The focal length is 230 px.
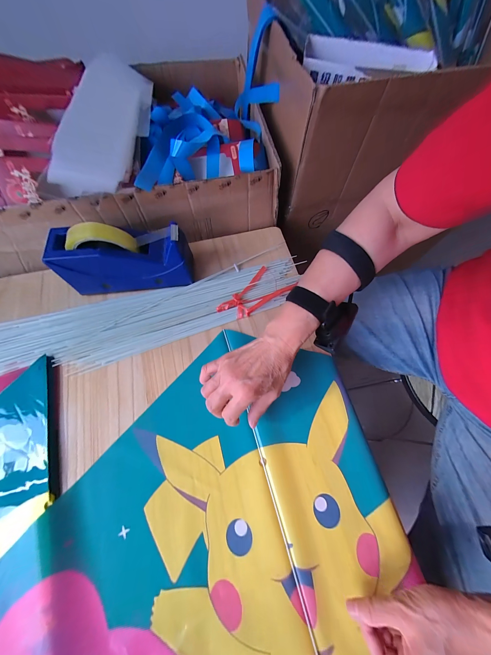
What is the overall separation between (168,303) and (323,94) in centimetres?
38.4

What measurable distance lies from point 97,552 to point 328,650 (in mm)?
288

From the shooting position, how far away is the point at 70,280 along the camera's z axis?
0.362 m

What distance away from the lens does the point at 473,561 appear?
317 millimetres

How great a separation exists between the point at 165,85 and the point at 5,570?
91.7 cm

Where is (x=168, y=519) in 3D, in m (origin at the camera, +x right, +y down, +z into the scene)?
(-0.100, 0.250, 0.294)

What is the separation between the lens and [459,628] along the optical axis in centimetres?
19.6

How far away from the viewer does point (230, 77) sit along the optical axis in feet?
1.768

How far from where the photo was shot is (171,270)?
0.372 meters

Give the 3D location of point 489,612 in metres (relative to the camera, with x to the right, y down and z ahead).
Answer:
(0.212, 0.248, 0.196)

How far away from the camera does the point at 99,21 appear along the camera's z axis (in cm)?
40.9

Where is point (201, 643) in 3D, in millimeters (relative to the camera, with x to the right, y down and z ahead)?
(-49, 357, 255)

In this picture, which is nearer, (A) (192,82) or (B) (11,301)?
(B) (11,301)

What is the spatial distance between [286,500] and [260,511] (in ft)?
0.123

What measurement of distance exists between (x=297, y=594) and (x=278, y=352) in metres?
0.288

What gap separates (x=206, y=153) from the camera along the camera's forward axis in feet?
1.366

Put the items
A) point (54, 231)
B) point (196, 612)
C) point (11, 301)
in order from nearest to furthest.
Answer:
1. point (196, 612)
2. point (54, 231)
3. point (11, 301)

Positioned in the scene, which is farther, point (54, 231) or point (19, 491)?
point (54, 231)

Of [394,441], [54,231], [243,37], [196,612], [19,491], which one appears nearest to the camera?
[196,612]

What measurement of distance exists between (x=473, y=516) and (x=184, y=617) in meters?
0.412

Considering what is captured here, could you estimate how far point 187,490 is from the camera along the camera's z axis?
307 millimetres

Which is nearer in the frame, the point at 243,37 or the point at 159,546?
the point at 159,546

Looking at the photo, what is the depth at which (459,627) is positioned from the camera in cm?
19.6
